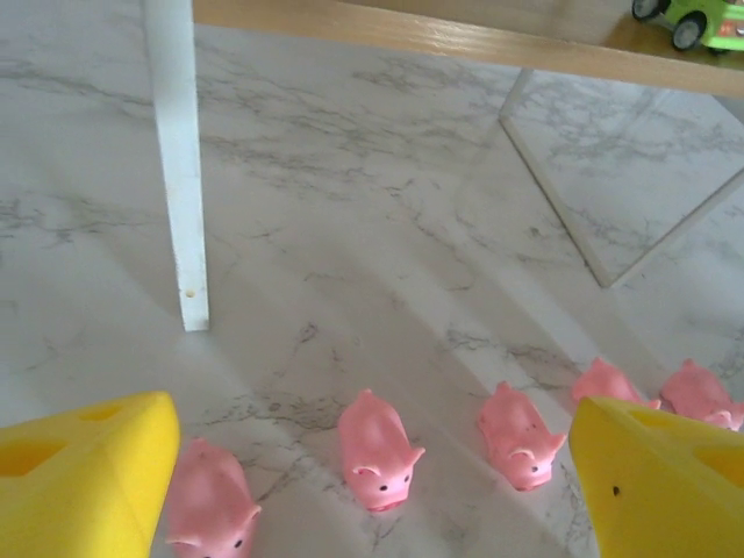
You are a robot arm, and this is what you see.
### Going by the picture, should the green truck be shifted left or right to make it less off-centre?
left

### If we want the green truck and the pink pig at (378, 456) less likely to touch, which way should the pink pig be nudged sideways in the picture, left or right?
left

### In a y-up frame laid over the photo, is the y component of the offset vector from the green truck toward the pink pig negative or positive?
negative

